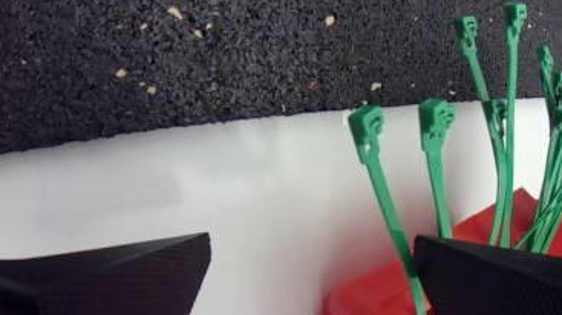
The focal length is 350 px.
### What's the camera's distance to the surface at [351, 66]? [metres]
approximately 0.147 m

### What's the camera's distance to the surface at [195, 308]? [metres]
approximately 0.150 m

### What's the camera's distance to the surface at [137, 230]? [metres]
approximately 0.132 m

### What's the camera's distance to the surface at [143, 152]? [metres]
approximately 0.128 m

